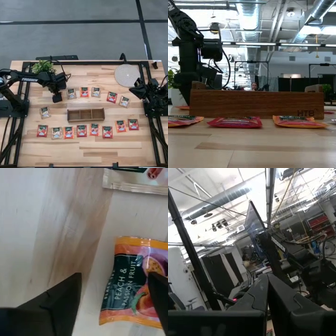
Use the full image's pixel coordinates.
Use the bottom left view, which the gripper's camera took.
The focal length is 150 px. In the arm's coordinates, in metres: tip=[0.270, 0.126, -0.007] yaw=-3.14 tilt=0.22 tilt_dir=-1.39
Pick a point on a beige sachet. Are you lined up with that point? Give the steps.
Beige sachet: pixel (164, 181)
Spot straight below the gripper: (116, 279)
Error right in the image ≈ 0.028 m
Error up in the image ≈ 0.065 m
Image right, in the arm's axes = (cos(yaw), sin(yaw)) = (cos(-3.14), sin(-3.14)) = (-1.000, -0.002)
Image up, in the arm's axes = (-sin(yaw), cos(yaw)) = (0.002, -1.000)
Move = error right × image right + error up × image up = 0.028 × (-1.000, -0.002) + 0.065 × (0.002, -1.000) = (-0.028, -0.065) m
New position = tip + move = (0.270, 0.126) + (-0.028, -0.065) = (0.242, 0.061) m
Length of the move = √((-0.028)² + (-0.065)²) = 0.071 m
Lined up (within 0.02 m)? 0.071 ≥ 0.02, so no
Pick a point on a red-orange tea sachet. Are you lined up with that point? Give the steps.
Red-orange tea sachet: pixel (142, 290)
Spot straight below the gripper: (116, 279)
Error right in the image ≈ 0.018 m
Error up in the image ≈ -0.007 m
Image right, in the arm's axes = (cos(yaw), sin(yaw)) = (cos(-3.14), sin(-3.14)) = (-1.000, -0.002)
Image up, in the arm's axes = (-sin(yaw), cos(yaw)) = (0.002, -1.000)
Move = error right × image right + error up × image up = 0.018 × (-1.000, -0.002) + (-0.007) × (0.002, -1.000) = (-0.018, 0.007) m
New position = tip + move = (0.270, 0.126) + (-0.018, 0.007) = (0.252, 0.133) m
Length of the move = √((-0.018)² + 0.007²) = 0.019 m
Lined up (within 0.02 m)? 0.019 < 0.02, so yes
